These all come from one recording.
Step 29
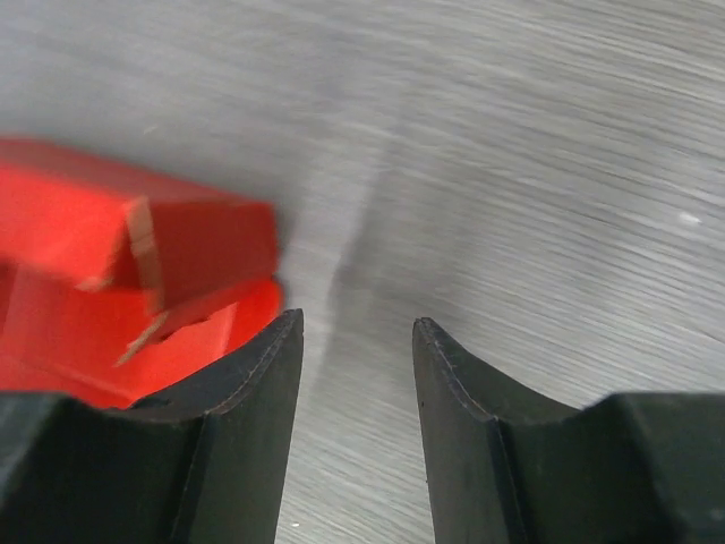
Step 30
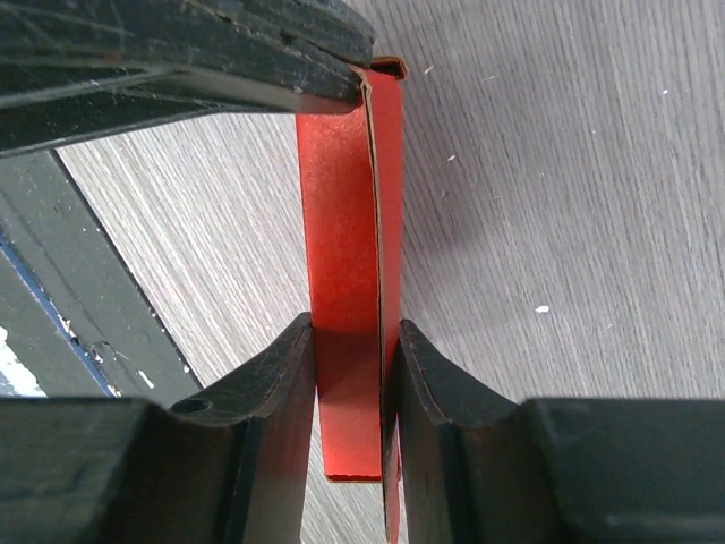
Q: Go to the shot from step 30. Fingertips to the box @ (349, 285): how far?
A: 3.6 cm
